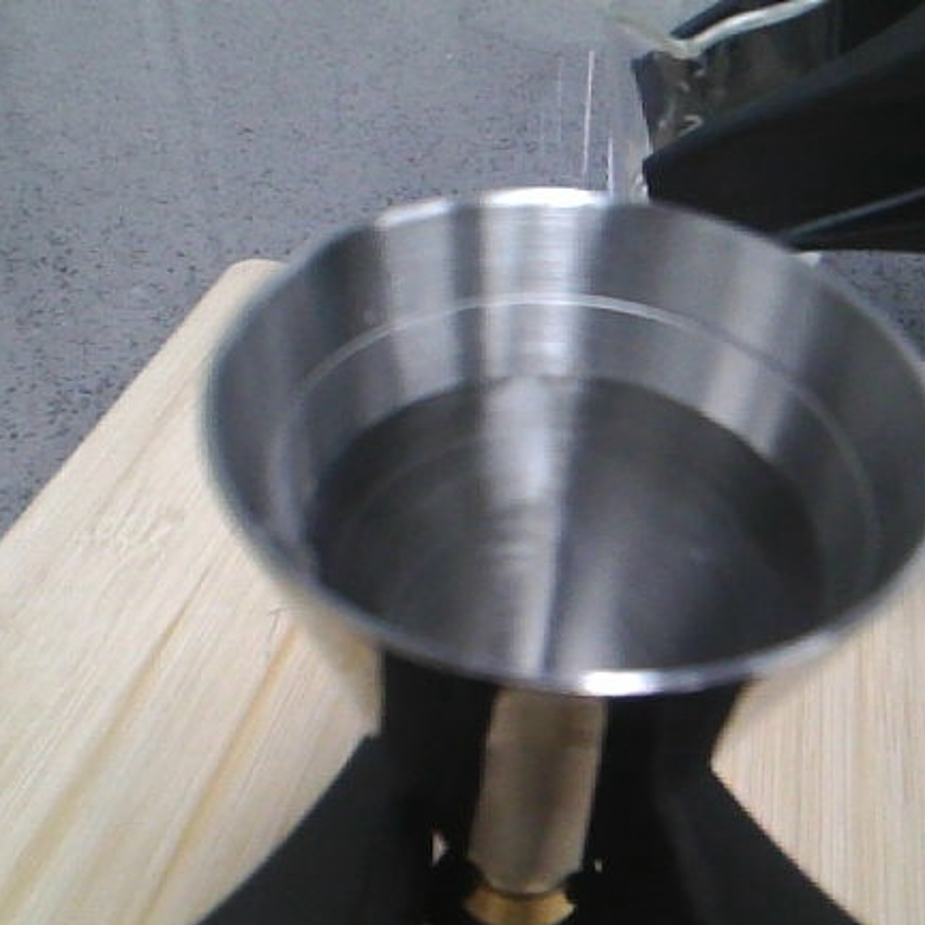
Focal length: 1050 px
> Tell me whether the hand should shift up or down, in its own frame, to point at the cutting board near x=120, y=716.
down
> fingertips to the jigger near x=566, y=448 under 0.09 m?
yes
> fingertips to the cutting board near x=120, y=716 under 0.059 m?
no
